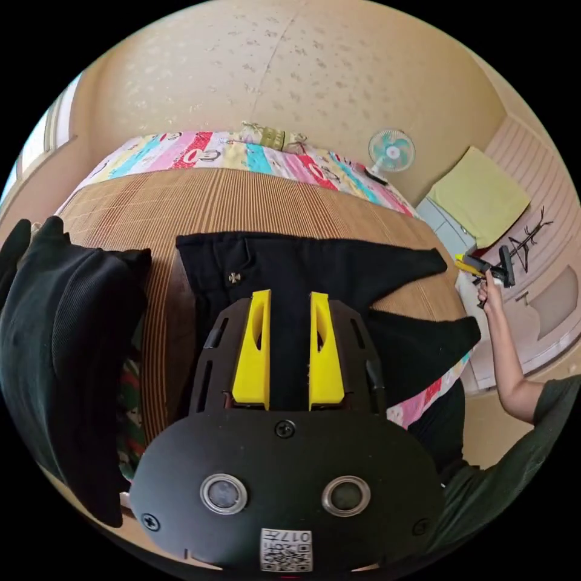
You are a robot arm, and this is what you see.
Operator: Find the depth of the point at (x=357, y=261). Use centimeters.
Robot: 48.8
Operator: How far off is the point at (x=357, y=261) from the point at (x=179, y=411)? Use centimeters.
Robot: 55.4
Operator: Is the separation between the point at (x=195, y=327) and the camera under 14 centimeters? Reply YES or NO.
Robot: NO.
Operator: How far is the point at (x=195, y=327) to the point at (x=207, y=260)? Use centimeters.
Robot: 14.9
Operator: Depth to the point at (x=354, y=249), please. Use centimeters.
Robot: 51.5
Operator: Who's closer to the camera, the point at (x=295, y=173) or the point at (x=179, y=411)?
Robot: point at (x=179, y=411)
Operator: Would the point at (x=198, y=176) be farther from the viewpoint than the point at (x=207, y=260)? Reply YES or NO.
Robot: YES.
